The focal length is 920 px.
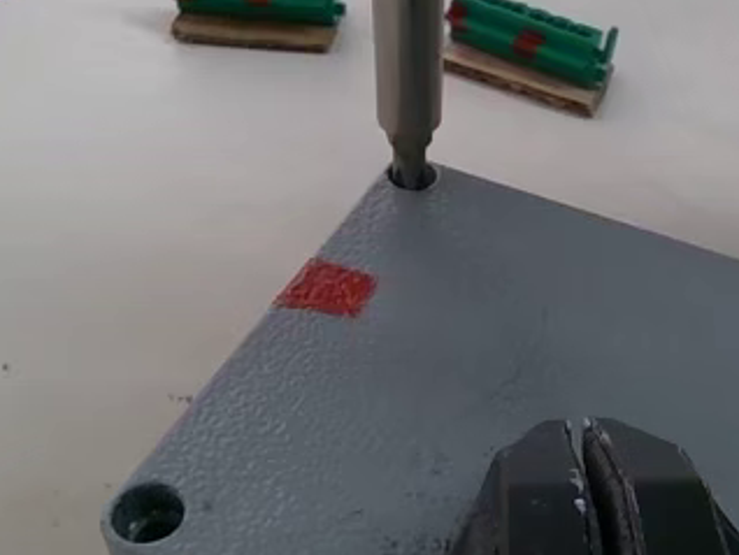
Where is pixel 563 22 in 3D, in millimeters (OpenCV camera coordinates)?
(55, -71, 260)

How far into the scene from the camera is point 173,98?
25.7 centimetres

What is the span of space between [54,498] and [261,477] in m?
0.08

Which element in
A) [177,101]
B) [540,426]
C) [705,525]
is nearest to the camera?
[705,525]

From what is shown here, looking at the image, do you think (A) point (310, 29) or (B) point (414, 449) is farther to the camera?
(A) point (310, 29)

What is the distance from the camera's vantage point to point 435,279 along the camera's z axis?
4.97 inches

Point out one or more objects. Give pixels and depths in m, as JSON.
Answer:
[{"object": "lid", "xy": [517, 379], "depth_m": 0.112}]

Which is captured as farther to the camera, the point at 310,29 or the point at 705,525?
the point at 310,29

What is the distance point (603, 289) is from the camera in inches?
4.86

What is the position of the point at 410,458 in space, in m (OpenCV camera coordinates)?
(0.005, 0.021, 0.104)

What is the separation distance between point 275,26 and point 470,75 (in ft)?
0.19

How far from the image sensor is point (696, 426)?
0.350ft

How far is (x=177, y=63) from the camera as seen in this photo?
10.59 inches

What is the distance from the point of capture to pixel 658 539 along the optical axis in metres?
0.07

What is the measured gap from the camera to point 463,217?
13.4 cm

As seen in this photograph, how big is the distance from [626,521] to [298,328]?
0.185 ft

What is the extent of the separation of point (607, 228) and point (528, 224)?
12 mm

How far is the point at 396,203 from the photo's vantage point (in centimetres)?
13.8
